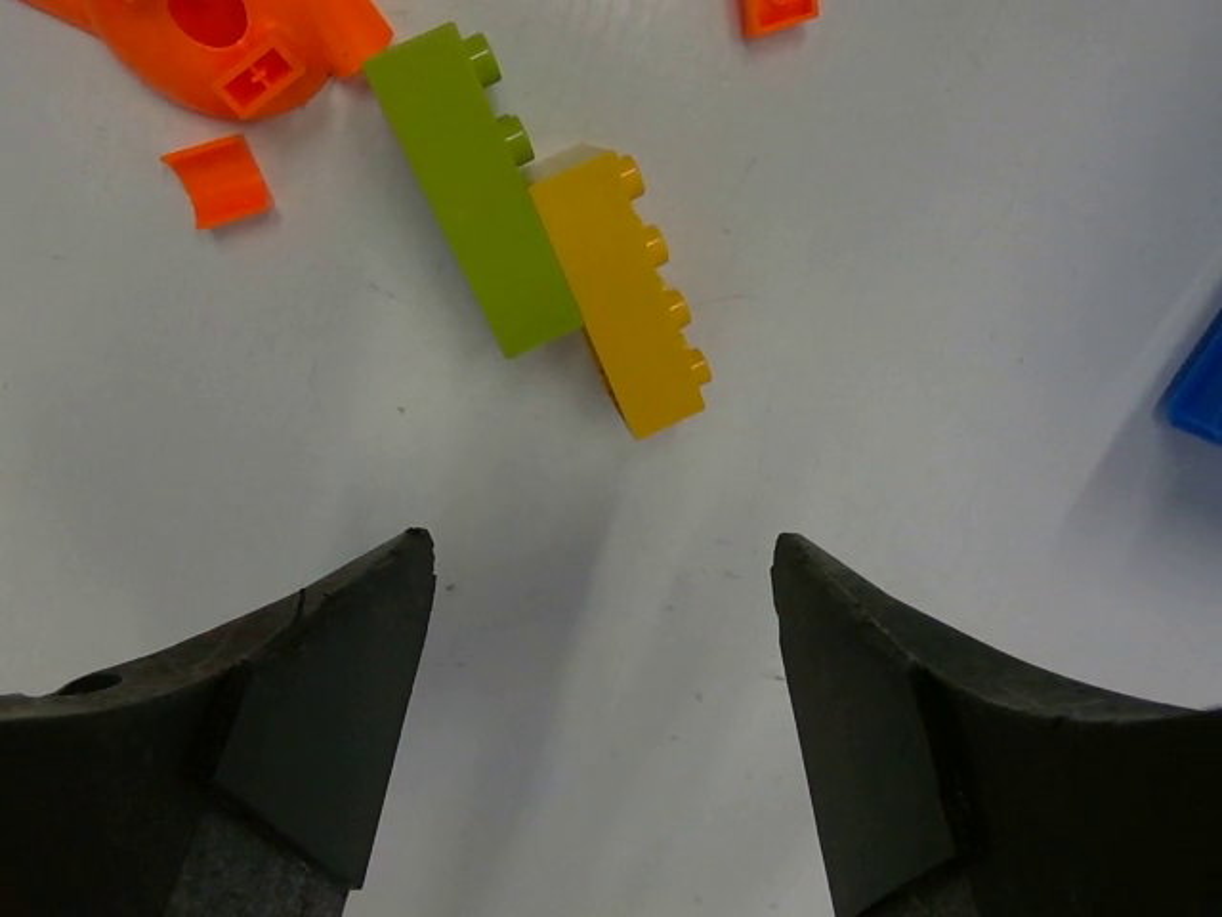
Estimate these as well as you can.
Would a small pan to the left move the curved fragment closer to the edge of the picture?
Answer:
No.
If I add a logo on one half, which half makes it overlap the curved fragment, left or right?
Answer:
Left.
